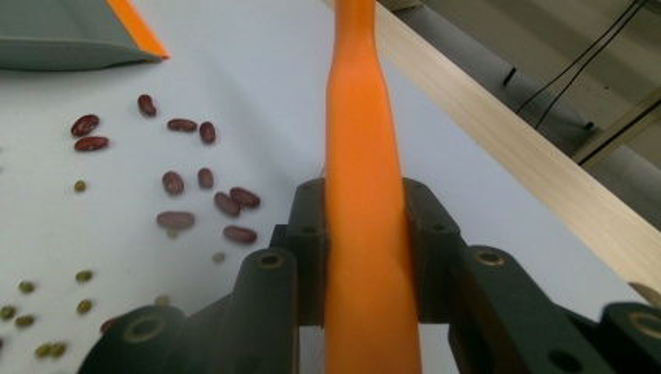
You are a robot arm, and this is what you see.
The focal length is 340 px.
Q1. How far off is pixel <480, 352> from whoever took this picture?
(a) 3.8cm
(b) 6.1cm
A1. (b) 6.1cm

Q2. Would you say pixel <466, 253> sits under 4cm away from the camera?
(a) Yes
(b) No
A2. (b) No

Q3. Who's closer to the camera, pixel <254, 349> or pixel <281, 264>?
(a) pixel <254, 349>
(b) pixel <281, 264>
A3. (a) pixel <254, 349>

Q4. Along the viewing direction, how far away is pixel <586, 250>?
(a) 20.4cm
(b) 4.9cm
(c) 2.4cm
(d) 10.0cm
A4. (a) 20.4cm

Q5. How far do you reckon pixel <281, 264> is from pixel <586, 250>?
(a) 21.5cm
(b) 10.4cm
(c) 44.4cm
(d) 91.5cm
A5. (a) 21.5cm

